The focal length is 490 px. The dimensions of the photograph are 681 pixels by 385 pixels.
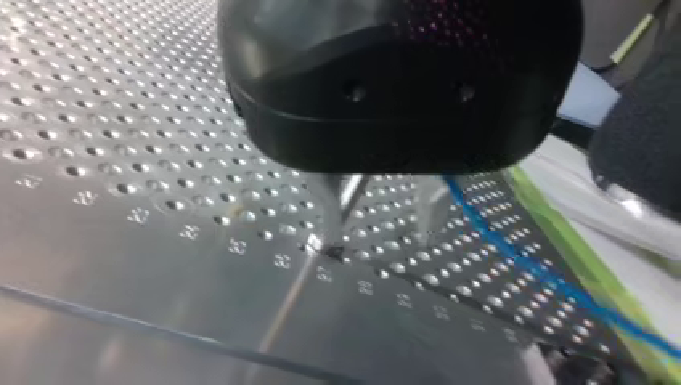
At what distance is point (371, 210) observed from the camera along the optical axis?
11.32 inches

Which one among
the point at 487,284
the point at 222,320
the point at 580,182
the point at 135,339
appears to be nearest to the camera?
the point at 135,339

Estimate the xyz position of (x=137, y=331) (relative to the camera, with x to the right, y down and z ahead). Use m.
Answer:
(-0.063, 0.037, 0.148)

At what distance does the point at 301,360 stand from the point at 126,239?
0.252ft

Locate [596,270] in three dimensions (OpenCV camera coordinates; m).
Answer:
(0.190, 0.048, 0.372)

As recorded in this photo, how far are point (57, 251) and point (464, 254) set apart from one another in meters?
0.21

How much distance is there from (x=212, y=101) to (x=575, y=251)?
29.5 cm

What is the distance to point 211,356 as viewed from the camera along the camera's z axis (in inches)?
5.98

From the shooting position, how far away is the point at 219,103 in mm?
319

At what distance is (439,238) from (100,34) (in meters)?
0.26

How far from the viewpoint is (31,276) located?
14.7 centimetres

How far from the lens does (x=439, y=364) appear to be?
0.651 ft

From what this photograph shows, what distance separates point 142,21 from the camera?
389 millimetres

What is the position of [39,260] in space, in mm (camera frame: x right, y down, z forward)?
(-96, 17, 153)

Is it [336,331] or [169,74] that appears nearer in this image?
[336,331]

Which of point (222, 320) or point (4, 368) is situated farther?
point (222, 320)

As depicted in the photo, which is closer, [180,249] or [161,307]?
[161,307]

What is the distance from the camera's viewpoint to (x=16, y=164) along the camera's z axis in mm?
186

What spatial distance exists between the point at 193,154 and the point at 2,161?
0.08 metres

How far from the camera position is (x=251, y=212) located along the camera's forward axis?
0.23 metres

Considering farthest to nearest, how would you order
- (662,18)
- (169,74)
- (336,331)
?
1. (662,18)
2. (169,74)
3. (336,331)

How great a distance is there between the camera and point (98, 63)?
29.0 cm
